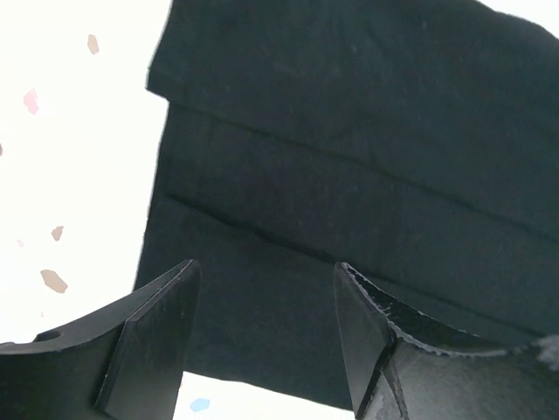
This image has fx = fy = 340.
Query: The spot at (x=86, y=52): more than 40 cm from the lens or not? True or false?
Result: false
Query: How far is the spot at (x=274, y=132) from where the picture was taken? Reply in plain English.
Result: Somewhere near 20.9 cm.
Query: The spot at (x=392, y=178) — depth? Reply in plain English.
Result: I'd say 21.8 cm.
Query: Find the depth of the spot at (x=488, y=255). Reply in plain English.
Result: Its depth is about 22.9 cm.
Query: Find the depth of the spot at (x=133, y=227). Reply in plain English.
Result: Its depth is about 21.7 cm.
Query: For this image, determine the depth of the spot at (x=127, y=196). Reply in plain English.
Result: That's 21.3 cm.
